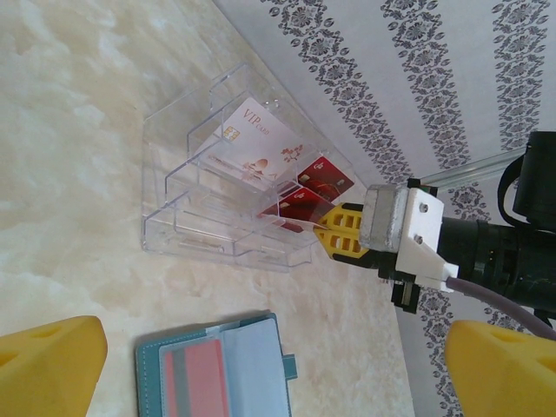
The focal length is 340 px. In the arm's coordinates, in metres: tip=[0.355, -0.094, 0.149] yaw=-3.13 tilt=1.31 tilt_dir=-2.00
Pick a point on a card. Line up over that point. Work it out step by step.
Card: pixel (263, 148)
Where the gripper would land: (19, 374)
Offset right in the picture ≈ 0.069 m
Offset up in the picture ≈ 0.159 m
Picture right, in the arm's axes = (cos(yaw), sin(yaw)) = (cos(-3.13), sin(-3.13)) = (-1.000, -0.012)
Picture up, in the arm's axes = (-sin(yaw), cos(yaw)) = (0.012, -1.000)
Move = offset right × picture right + offset up × picture up = 0.069 × (-1.000, -0.012) + 0.159 × (0.012, -1.000) = (-0.067, -0.160) m
Goal = tip + move = (0.355, -0.094) + (-0.067, -0.160) = (0.288, -0.254) m
Distance to move = √((-0.067)² + (-0.160)²) = 0.173 m
Lined up to begin with (within 0.02 m)? 0.173 ≥ 0.02, so no
